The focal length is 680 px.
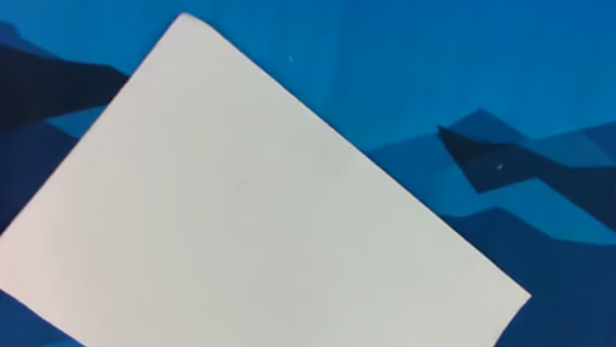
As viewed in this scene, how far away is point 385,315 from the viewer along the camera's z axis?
0.465m

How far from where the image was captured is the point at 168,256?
45.0 centimetres

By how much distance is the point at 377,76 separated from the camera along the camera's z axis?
43.9 centimetres

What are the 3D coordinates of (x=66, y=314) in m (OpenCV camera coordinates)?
(-0.157, 0.092, 0.454)

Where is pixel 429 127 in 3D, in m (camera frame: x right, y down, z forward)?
(0.079, -0.030, 0.446)

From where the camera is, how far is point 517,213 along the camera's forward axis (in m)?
0.458

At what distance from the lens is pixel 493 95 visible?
444 mm

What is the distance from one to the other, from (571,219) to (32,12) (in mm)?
368

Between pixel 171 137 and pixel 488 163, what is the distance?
0.207 metres

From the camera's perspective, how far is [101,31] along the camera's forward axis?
16.79 inches

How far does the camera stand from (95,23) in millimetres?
426

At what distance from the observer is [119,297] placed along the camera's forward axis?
0.453 meters

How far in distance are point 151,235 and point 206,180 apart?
5.1 cm

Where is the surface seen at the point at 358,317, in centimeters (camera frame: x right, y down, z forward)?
(3.4, 9.8, 46.4)

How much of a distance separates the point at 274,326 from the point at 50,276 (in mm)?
148

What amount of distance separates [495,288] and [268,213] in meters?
0.164

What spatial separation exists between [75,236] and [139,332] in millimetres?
75

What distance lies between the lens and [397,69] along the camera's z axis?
0.439 m
